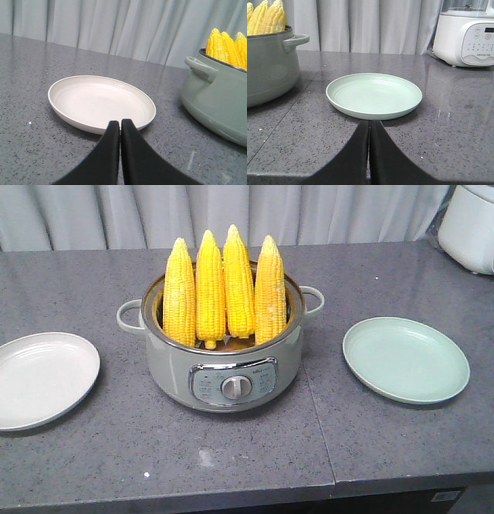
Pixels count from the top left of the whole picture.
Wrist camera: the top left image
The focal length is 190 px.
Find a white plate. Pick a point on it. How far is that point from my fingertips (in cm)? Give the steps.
Where the fingertips would meet: pixel (119, 131), depth ≈ 12.0 cm
White plate: pixel (101, 101), depth ≈ 37.9 cm
Ahead = object depth - fingertip depth = 37.9 - 12.0 = 25.9 cm
Right of the fingertips ≈ -3.6 cm
Down from the fingertips ≈ 0.3 cm
Distance = sqrt(ahead^2 + right^2 + down^2) = sqrt(25.9^2 + (-3.6)^2 + 0.3^2) = 26.2 cm
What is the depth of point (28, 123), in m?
0.29
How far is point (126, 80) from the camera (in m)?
0.54
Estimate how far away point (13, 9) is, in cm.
71.3
